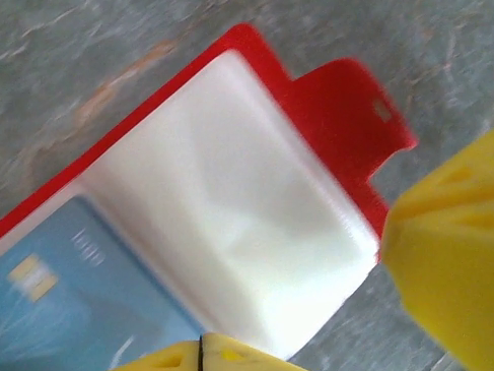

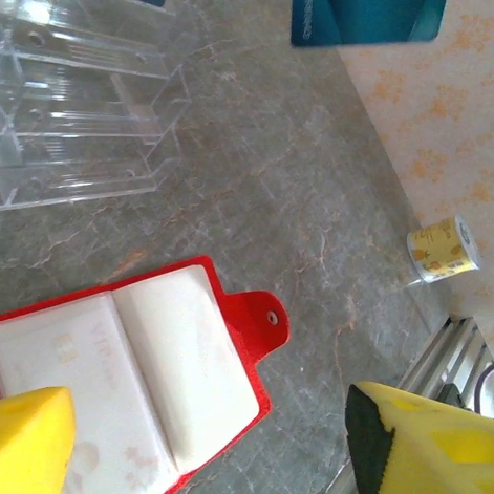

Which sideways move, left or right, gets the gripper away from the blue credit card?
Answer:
Left.
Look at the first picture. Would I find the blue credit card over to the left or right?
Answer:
Left.
